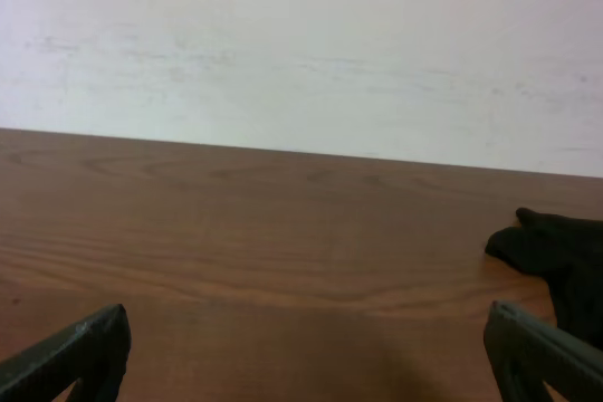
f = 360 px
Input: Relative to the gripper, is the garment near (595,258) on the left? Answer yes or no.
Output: No.
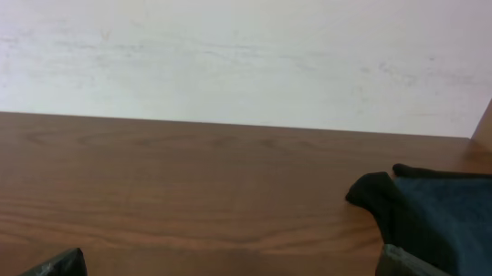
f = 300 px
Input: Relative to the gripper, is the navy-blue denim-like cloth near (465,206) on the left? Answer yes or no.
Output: No.
